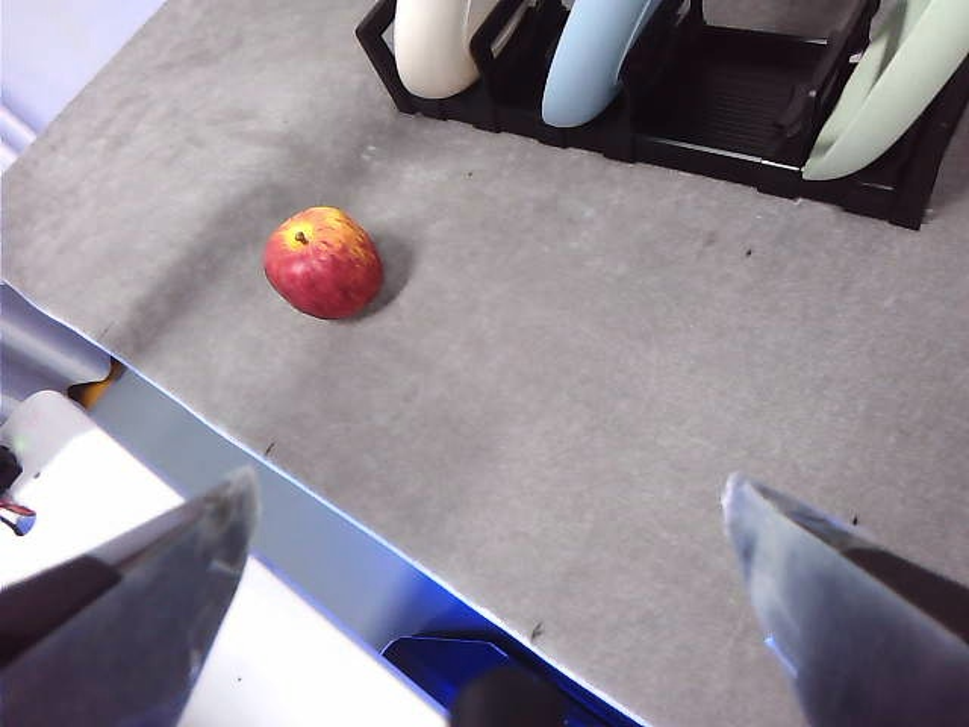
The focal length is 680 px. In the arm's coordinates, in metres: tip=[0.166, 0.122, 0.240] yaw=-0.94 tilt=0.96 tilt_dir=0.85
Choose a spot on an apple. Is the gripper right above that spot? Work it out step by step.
Apple: at (321, 261)
Where the gripper would land: (633, 670)
Error right in the image ≈ -0.169 m
Error up in the image ≈ 0.237 m
Image right, in the arm's axes = (cos(yaw), sin(yaw)) = (cos(-0.94), sin(-0.94)) = (0.590, -0.808)
Image up, in the arm's axes = (-sin(yaw), cos(yaw)) = (0.808, 0.590)
Move = error right · image right + error up · image up = -0.169 · (0.590, -0.808) + 0.237 · (0.808, 0.590) = (0.092, 0.276) m
Target = tip + move = (0.166, 0.122) + (0.092, 0.276) = (0.258, 0.398) m
Length of the move = √(0.092² + 0.276²) = 0.291 m
Lined up (within 0.02 m)? 0.291 ≥ 0.02, so no
